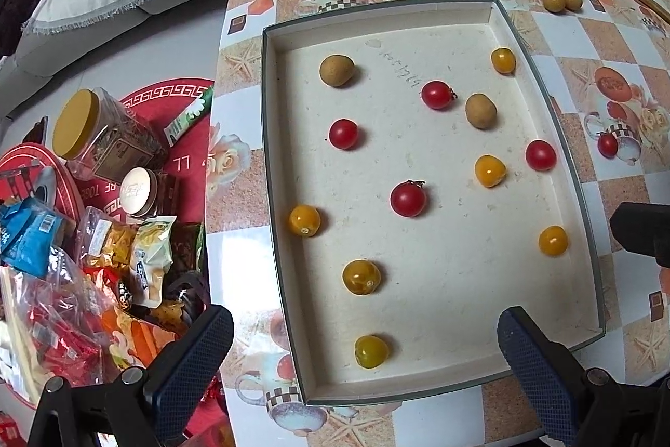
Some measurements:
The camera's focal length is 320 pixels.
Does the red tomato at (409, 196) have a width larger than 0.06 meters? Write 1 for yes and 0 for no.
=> 0
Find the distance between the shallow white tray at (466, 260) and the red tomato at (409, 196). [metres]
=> ~0.061 meters
